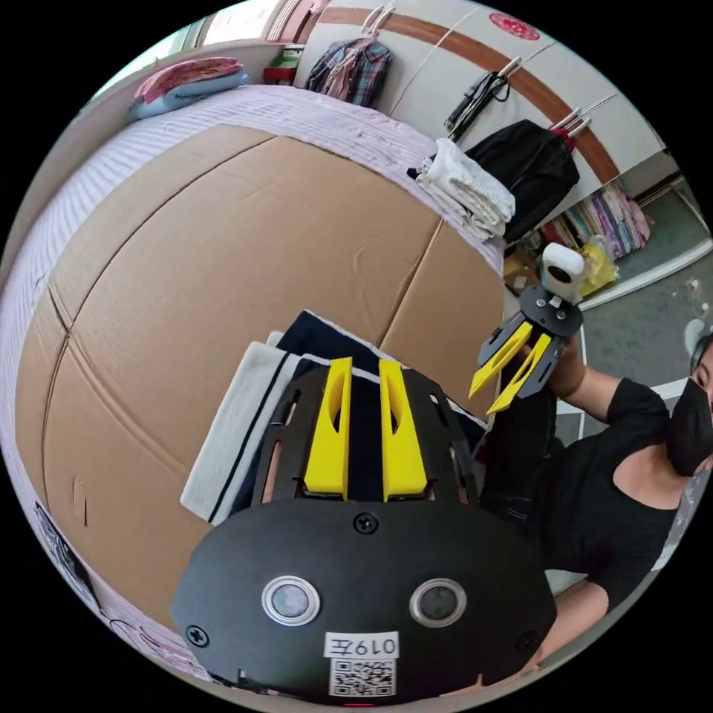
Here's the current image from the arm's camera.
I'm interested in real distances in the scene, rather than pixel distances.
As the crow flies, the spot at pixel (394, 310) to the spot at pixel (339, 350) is 172 mm.
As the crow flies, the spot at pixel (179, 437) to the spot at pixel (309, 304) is 334 mm.
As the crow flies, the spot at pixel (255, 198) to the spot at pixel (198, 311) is 345 mm.
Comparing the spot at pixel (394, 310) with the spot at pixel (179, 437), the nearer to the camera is the spot at pixel (179, 437).
